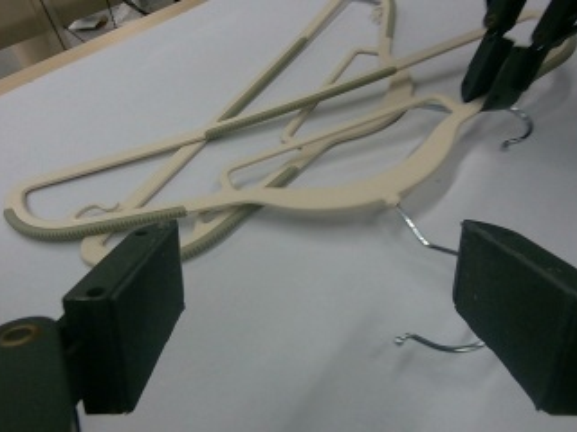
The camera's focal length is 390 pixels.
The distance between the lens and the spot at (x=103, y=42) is 18.9 in.
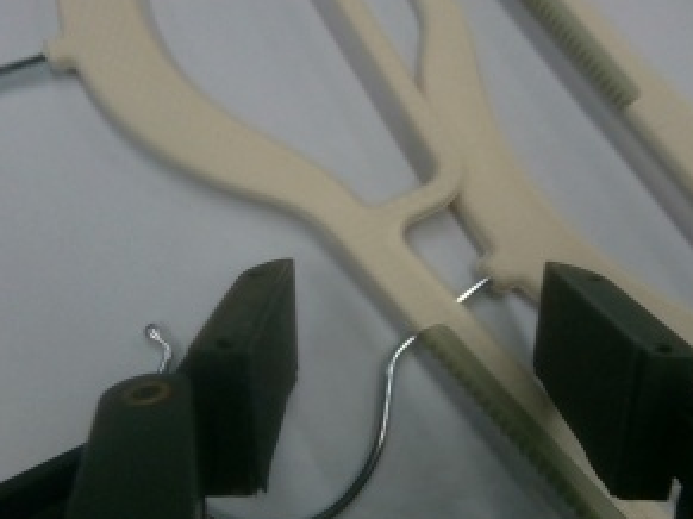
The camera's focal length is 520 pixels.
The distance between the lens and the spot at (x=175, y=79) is 5.2 in.
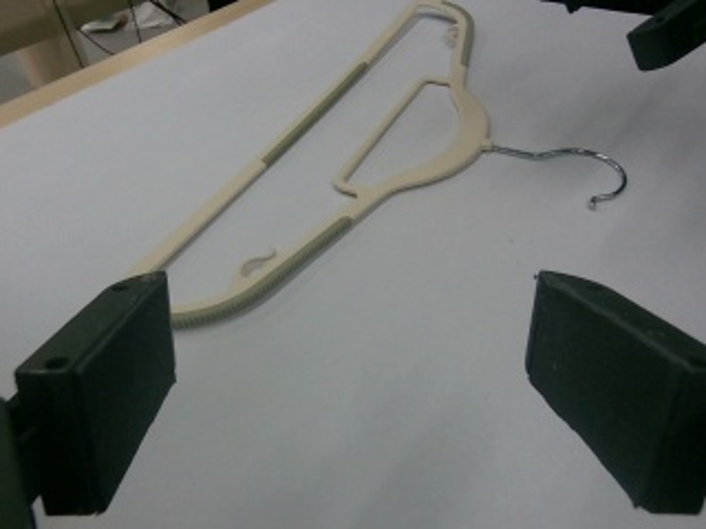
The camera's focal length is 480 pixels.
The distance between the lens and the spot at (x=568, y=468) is 7.0 in.
